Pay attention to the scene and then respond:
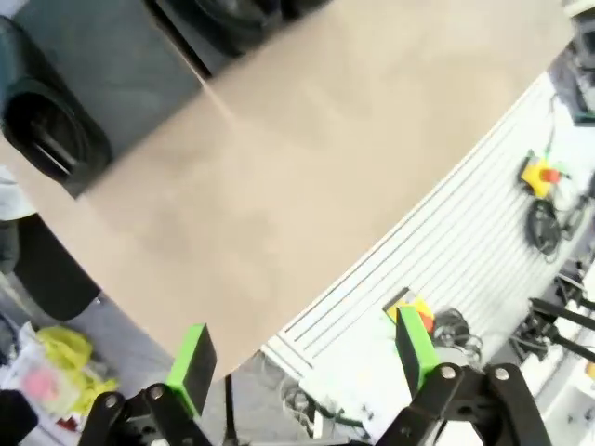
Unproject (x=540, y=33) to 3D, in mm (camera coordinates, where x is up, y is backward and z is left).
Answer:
(452, -542, -558)

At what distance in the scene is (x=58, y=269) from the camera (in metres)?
0.85

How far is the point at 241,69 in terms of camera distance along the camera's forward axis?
0.43m

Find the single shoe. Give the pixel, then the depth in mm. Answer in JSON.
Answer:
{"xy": [46, 140], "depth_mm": 294}

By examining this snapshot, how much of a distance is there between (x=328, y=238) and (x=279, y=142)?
15.9 centimetres

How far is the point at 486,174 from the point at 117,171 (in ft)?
2.50

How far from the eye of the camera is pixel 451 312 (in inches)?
29.55

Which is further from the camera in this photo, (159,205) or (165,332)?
(165,332)

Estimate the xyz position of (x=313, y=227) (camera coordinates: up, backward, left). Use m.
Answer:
(0.002, -0.497, -0.021)

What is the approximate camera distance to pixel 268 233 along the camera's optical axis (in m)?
0.48

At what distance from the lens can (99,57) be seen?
304mm

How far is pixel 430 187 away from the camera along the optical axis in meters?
0.53

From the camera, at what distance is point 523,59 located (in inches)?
21.25

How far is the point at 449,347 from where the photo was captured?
2.430ft

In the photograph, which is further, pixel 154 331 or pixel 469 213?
pixel 469 213

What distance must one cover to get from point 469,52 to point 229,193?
49.6cm

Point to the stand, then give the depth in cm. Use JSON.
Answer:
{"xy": [130, 65], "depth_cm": 32.3}

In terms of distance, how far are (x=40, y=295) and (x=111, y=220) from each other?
29.14 inches
